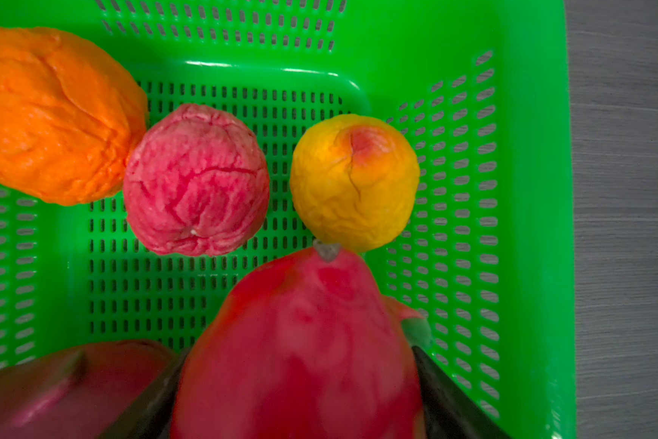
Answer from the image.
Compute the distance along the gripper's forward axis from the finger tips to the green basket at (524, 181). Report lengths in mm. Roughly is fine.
28
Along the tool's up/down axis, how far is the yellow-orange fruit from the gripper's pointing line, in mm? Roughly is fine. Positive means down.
-51
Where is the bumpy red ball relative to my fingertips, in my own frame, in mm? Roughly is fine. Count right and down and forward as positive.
(-43, -55, 30)
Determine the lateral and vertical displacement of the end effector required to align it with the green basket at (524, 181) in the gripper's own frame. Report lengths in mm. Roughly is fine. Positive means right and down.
(81, -56)
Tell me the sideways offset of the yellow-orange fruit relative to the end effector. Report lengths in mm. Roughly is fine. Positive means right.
20
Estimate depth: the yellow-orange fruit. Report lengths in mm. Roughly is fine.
107
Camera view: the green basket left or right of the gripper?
right
